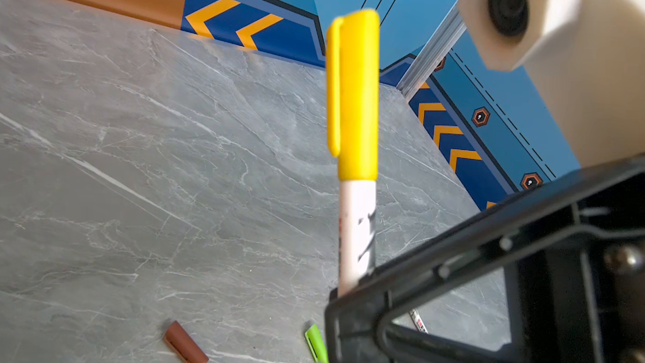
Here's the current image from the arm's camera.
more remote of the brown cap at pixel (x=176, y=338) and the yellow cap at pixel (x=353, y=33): brown cap
